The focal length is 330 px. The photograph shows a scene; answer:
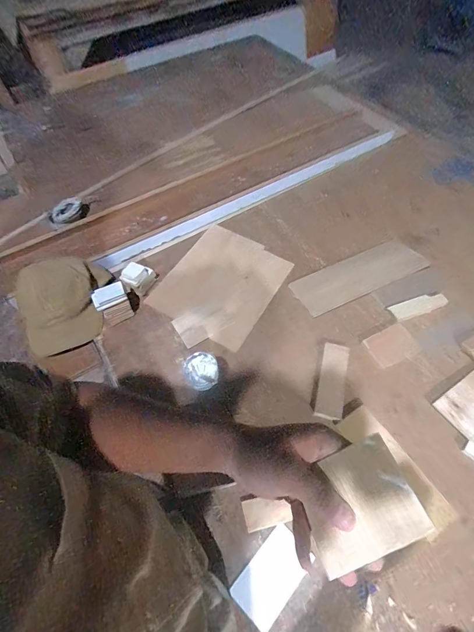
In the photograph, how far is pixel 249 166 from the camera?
98.2 cm

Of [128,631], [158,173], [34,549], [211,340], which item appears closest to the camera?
[34,549]

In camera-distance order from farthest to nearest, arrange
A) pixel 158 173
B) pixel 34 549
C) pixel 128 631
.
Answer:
pixel 158 173, pixel 128 631, pixel 34 549

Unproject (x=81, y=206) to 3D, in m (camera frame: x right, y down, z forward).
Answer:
(-0.417, -0.292, 0.895)

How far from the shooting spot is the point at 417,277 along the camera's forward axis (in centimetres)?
78.8

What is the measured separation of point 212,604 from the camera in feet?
1.494

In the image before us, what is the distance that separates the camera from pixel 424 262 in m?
0.814

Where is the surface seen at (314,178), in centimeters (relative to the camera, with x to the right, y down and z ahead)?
(22.7, -40.3, 97.8)

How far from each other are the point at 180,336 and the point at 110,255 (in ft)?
0.912

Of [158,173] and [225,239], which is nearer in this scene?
[225,239]

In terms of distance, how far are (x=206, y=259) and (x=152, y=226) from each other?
0.707 feet

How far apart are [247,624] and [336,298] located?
616mm

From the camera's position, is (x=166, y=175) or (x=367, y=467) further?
(x=166, y=175)

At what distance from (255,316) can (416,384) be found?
14.27 inches

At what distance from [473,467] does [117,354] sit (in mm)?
722

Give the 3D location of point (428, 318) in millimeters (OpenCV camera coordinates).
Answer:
(426, 6, 744)

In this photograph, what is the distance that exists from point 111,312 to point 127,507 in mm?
485

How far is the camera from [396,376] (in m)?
0.696

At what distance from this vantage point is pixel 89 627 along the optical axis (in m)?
0.214

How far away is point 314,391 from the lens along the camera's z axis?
68.5cm

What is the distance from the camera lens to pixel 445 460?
0.604m

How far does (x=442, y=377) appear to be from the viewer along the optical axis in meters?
0.685

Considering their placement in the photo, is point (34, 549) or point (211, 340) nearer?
point (34, 549)
